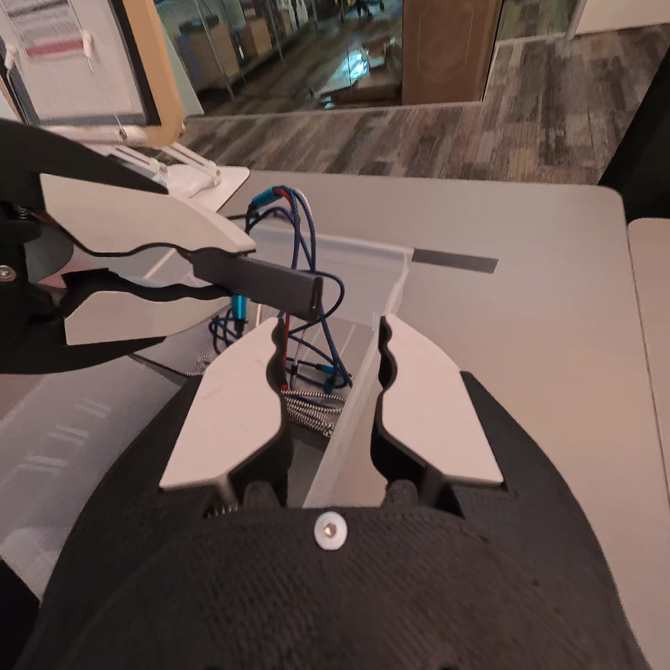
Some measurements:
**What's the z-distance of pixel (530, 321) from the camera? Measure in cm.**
Approx. 27.1 cm

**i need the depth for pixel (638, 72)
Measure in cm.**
Approx. 189.7 cm

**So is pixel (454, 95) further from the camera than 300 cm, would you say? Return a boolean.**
False

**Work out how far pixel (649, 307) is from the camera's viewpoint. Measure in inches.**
Approx. 10.9 in

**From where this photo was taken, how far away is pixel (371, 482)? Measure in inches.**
Approx. 8.7 in

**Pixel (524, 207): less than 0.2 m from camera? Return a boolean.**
False

